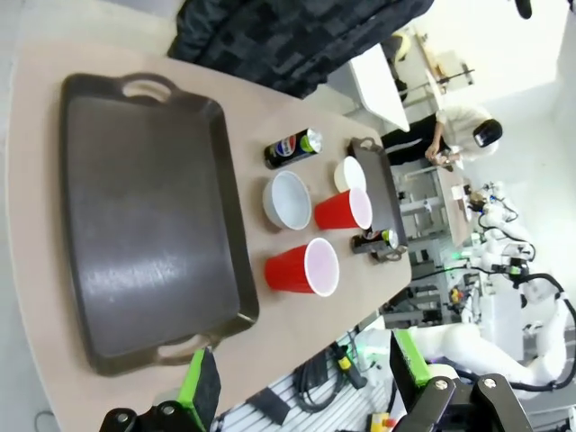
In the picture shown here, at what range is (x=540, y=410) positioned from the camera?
199.7cm

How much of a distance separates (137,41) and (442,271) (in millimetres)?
2434

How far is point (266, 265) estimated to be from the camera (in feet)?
1.922

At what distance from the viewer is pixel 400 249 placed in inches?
42.87

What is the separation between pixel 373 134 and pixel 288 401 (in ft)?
3.144

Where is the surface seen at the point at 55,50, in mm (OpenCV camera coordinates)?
(-327, -240, 331)

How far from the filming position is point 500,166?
401.6cm

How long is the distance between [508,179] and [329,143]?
4.360 m

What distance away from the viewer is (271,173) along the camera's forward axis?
0.657m

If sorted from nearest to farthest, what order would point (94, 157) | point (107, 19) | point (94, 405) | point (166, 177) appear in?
point (94, 405)
point (94, 157)
point (166, 177)
point (107, 19)

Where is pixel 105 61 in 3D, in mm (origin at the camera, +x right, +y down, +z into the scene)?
(-274, -240, 398)

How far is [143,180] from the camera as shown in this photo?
0.425m

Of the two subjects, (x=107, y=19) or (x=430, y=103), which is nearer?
(x=107, y=19)

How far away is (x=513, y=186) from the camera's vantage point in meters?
3.903

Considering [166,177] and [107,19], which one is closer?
[166,177]

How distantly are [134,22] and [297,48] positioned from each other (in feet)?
4.362

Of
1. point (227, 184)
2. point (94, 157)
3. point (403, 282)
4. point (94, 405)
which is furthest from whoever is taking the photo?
point (403, 282)

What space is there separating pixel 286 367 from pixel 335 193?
0.457m

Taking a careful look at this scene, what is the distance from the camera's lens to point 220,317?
0.484 meters

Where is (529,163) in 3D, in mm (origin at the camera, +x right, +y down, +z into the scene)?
(3448, -822, 3700)

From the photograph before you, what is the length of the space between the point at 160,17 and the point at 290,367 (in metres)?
1.919

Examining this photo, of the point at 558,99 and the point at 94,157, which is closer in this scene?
the point at 94,157

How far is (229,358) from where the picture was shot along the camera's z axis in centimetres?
47.8
